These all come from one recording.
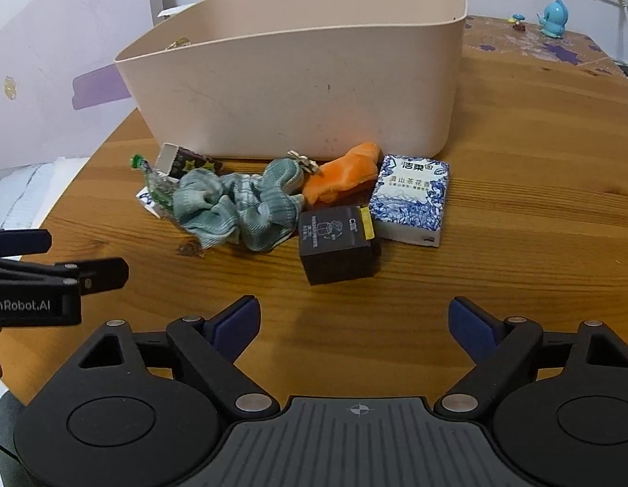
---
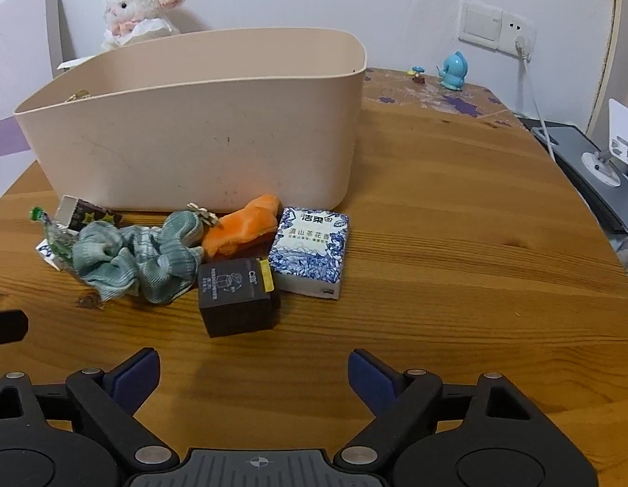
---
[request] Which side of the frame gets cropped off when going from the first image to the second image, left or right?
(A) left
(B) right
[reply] A
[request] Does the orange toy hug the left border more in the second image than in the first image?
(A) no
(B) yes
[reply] B
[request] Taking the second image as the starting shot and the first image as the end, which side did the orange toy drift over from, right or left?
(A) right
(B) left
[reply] B
